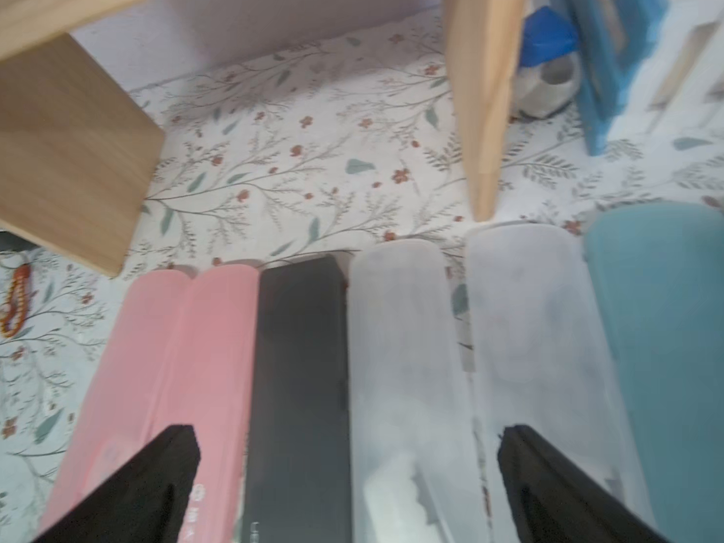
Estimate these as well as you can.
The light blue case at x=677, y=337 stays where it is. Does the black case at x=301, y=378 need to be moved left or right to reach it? right
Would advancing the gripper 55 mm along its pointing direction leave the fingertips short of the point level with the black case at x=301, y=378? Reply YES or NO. YES
